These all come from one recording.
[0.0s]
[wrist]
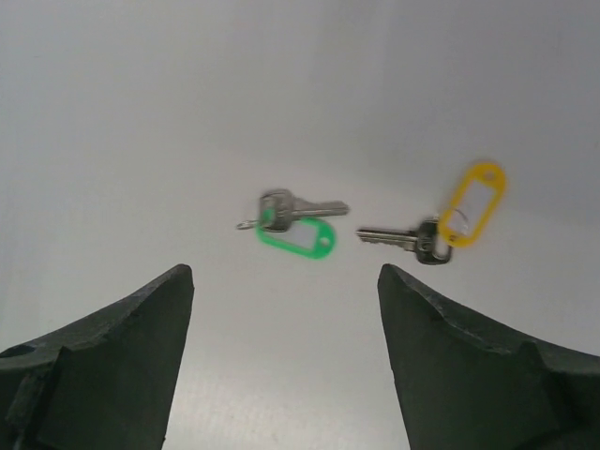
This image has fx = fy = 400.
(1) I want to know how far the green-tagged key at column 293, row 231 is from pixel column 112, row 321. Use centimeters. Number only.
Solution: 15.9
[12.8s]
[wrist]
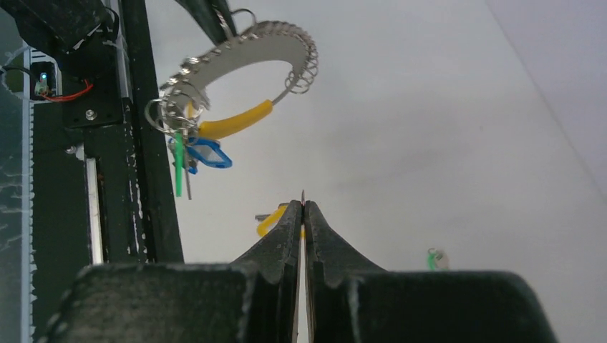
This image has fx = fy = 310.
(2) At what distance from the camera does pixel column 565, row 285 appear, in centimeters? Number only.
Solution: 46.6
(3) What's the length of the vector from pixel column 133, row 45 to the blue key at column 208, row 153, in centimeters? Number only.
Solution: 38.8
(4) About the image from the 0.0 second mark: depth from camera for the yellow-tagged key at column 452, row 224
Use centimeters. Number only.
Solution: 22.6
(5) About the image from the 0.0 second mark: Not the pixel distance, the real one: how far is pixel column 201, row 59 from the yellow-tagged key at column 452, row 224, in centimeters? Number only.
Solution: 18.2
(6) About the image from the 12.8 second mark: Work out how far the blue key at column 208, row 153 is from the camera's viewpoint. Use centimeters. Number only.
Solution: 21.2
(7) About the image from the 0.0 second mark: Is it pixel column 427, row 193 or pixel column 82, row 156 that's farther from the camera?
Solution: pixel column 82, row 156
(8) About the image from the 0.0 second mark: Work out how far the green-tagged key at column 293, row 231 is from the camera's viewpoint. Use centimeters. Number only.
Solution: 24.2
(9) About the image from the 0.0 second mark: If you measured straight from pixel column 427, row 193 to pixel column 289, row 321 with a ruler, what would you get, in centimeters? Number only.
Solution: 11.0
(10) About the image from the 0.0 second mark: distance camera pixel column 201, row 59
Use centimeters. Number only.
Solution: 25.3
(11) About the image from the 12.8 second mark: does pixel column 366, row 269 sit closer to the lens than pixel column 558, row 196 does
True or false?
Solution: True.
